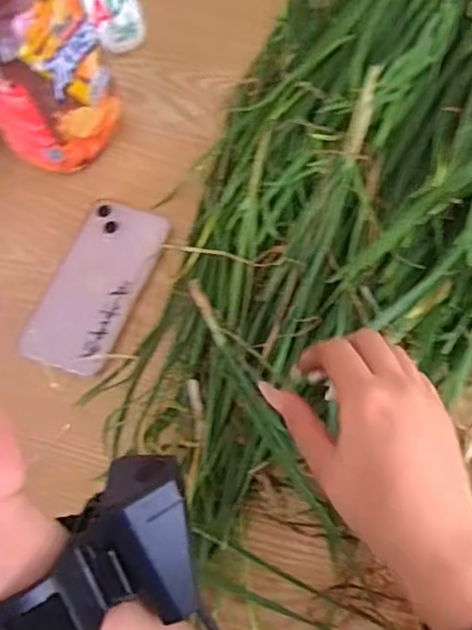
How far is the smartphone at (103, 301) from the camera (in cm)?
44.2
